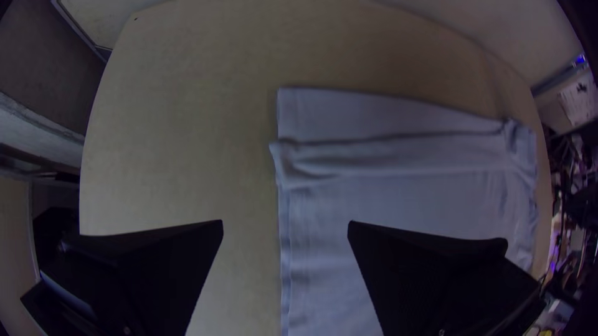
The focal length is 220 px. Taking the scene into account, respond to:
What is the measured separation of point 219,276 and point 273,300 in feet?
0.205

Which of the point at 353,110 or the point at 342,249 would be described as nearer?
the point at 342,249

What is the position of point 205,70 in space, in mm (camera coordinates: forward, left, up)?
(239, 102, 128)

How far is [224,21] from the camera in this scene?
10.12 inches

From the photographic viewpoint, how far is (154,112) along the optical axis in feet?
0.743

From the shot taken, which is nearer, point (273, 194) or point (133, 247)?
point (133, 247)

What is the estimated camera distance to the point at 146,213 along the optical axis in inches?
8.13

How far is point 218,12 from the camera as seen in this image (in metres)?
0.261

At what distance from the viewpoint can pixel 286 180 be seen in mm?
228

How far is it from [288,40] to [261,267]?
0.285 metres

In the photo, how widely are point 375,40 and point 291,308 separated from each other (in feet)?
1.288

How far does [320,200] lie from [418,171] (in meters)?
0.138

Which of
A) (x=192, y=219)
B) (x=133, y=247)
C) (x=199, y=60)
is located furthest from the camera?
(x=199, y=60)

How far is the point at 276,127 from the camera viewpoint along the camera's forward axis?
0.770 feet

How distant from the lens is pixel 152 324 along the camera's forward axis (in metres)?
0.045

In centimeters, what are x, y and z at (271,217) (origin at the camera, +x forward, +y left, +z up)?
(21.8, 1.5, -4.8)

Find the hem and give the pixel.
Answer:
(284, 249)

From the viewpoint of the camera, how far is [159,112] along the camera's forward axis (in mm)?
227
